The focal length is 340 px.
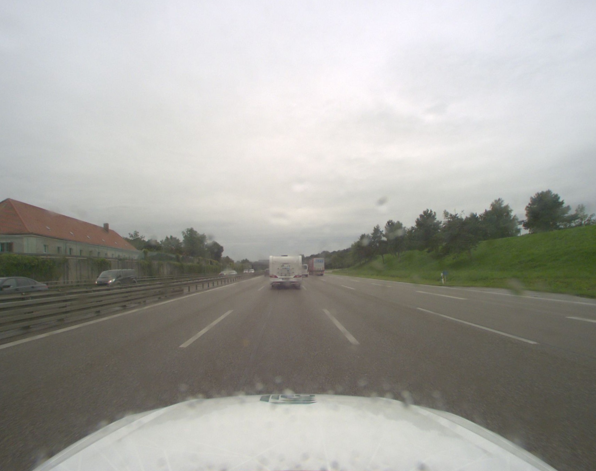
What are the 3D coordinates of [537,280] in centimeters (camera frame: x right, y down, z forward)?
(1633, 314, 2378)

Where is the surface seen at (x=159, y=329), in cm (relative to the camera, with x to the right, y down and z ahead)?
(-357, 237, 828)

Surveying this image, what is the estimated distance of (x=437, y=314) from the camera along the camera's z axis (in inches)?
424

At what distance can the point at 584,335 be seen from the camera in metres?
7.39

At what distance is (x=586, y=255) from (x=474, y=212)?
1943 inches

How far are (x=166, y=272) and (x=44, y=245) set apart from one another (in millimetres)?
34439

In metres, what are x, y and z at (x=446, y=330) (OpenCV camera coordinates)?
(3.54, 2.26, 8.11)

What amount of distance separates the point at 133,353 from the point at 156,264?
70.3 m

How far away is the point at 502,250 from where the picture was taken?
46987 mm

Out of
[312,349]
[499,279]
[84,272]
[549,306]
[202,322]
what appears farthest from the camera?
[84,272]

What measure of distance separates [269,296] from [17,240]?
3949 centimetres

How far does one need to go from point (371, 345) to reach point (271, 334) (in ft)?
7.89

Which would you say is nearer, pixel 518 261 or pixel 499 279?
pixel 499 279

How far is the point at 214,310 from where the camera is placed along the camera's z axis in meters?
12.2

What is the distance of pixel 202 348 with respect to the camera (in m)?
6.26

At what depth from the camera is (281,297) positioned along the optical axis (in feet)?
57.8

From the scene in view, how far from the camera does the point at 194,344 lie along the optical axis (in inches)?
260

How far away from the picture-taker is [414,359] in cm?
545

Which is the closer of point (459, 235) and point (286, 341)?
point (286, 341)

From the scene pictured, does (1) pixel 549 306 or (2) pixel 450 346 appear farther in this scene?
(1) pixel 549 306

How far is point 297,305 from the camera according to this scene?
13.7 meters

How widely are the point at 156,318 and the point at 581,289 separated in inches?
871

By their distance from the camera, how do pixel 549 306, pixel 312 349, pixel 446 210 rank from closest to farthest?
pixel 312 349 → pixel 549 306 → pixel 446 210
